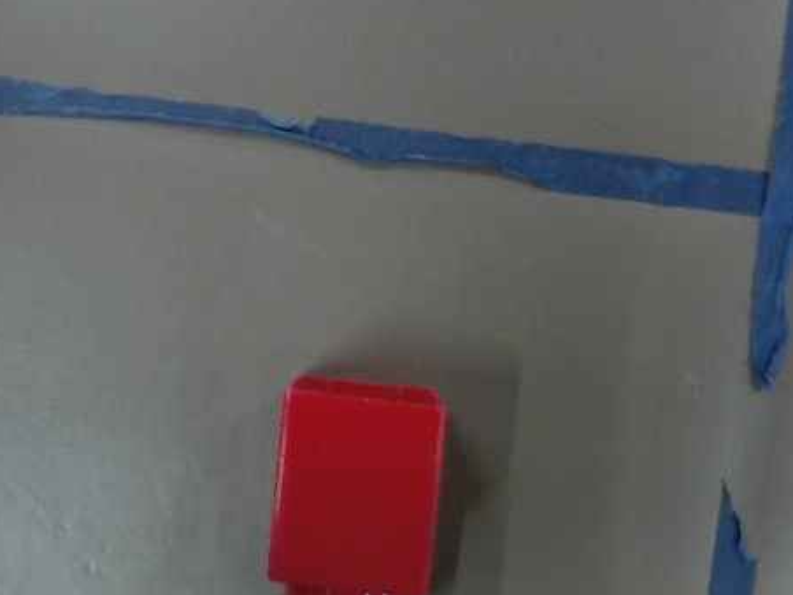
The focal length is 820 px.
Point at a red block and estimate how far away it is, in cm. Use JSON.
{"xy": [351, 539], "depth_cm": 15.4}
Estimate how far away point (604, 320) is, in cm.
18.4
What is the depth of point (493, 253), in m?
0.183
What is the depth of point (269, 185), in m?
0.183
